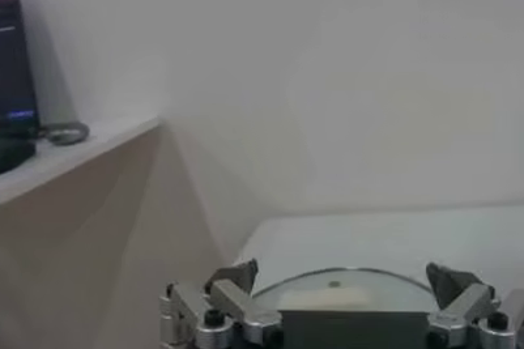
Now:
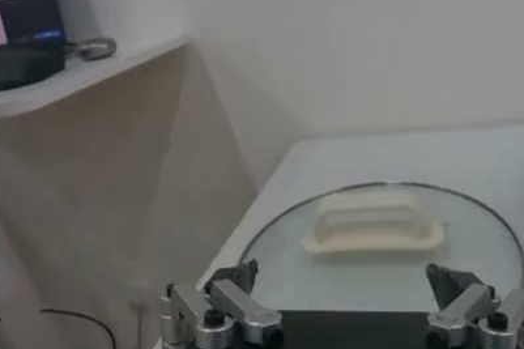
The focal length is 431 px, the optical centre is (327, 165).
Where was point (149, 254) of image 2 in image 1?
[111, 328]
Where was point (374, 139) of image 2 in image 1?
[338, 219]
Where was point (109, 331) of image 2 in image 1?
out of view
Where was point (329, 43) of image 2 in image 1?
[296, 129]
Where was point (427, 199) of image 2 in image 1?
[386, 287]
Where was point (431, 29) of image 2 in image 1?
[390, 119]
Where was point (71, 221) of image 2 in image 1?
[29, 294]
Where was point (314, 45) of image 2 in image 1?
[281, 129]
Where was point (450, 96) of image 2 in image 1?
[409, 179]
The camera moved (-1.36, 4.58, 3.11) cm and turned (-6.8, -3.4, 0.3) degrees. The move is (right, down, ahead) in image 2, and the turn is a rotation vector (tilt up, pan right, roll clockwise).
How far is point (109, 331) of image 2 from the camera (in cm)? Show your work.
Same point in image 1: out of view, so can't triangulate
Depth by eye ~ 113.2 cm
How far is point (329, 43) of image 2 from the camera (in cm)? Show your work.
Same point in image 1: (296, 129)
Lens distortion: small
With the camera's turn undone = (296, 129) rotated by (6.8, 3.4, -0.3) degrees = (321, 77)
Parallax in y = 77 - 43 = 34 px
Pixels from centre = 77 - 165 = -88 px
Depth = (focal length * move down - pixels from centre * move ahead) / parallax = (431 * 4.58 - (-88) * 3.11) / 34 = (1973.98 - (-273.68)) / 34 = 2247.66 / 34 = 66.1 cm
